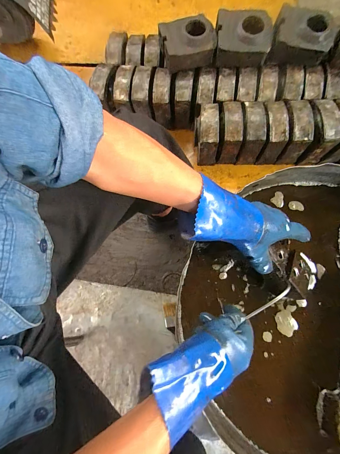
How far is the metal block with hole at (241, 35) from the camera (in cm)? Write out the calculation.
Edge pixels: (244, 10), (244, 67)
True size: about 20.2 cm
Size in pixels = 67 - 10 = 57 px
Focal length: about 220 px
Distance from the camera = focal length * true size / size in pixels = 220 * 20.2 / 57 = 78.0 cm
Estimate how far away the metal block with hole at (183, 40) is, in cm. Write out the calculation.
Edge pixels: (162, 47), (216, 37)
True size: about 19.1 cm
Size in pixels = sqrt((216 - 162)^2 + (47 - 37)^2) = 55 px
Distance from the camera = focal length * true size / size in pixels = 220 * 19.1 / 55 = 76.4 cm
